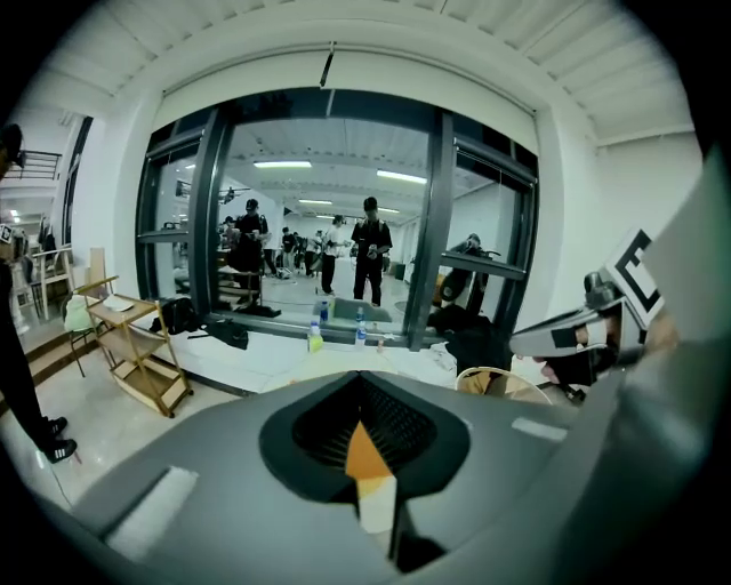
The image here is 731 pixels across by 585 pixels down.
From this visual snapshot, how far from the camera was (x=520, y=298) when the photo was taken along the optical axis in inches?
45.54

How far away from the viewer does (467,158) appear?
901 millimetres

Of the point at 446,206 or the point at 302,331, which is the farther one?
the point at 302,331

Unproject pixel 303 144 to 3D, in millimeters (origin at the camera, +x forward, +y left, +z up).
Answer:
(2518, 1077, 2714)

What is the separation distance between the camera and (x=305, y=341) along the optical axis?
1.135m

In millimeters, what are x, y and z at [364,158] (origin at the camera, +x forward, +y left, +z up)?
(2946, -62, 2670)

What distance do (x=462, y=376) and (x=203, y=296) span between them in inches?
73.50

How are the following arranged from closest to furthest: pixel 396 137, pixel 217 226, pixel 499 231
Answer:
pixel 217 226 < pixel 499 231 < pixel 396 137

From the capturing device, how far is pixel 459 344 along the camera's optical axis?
3.382 ft

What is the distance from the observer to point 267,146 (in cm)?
249.7

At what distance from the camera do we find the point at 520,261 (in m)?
1.136

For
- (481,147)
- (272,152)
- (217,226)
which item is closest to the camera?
(481,147)

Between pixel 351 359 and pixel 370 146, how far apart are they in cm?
339.2

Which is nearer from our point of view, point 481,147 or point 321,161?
point 481,147

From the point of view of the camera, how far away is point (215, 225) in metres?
1.060

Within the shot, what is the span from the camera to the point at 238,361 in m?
0.850

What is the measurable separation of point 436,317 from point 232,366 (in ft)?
5.295

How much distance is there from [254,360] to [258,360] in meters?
0.031

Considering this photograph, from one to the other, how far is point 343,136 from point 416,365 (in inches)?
132.00

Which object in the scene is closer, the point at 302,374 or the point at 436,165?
the point at 302,374

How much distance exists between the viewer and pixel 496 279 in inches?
56.97

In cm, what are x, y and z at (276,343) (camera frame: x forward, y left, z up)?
(105.3, 56.2, -34.3)

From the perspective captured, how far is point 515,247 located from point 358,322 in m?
1.512
